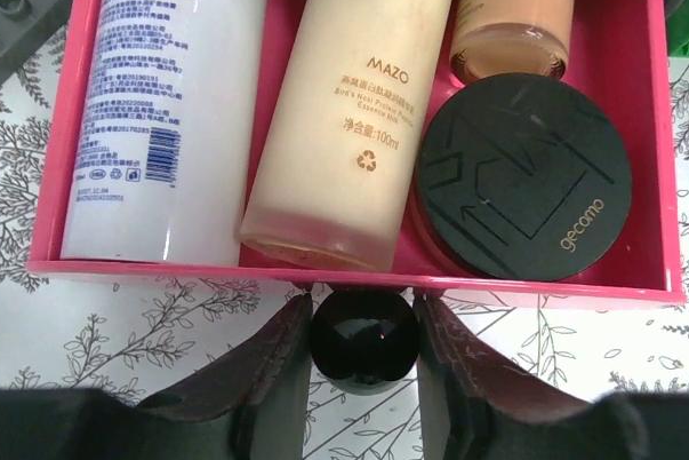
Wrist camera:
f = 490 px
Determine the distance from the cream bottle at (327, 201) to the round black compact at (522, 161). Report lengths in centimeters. 5.5 cm or so.
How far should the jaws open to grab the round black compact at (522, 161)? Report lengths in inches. About 2.4 in across.
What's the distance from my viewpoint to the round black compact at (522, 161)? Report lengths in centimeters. About 13.6 cm.
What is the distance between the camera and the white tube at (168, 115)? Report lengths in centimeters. Roughly 12.9 cm.
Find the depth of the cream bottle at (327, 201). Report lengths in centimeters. It's roughly 12.6 cm from the lens.
